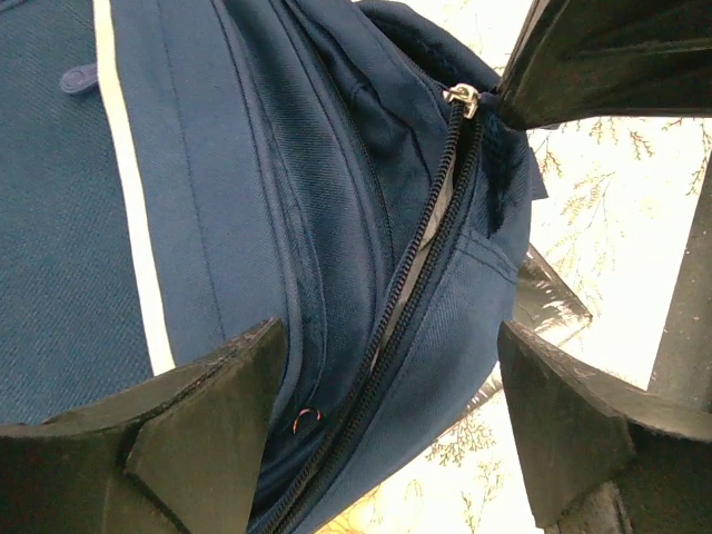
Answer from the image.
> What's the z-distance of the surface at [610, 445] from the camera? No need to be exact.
7 cm
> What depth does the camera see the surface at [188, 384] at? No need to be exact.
9 cm
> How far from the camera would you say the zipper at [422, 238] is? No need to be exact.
15 cm
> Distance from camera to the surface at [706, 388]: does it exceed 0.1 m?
yes
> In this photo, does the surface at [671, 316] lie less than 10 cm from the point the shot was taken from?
no
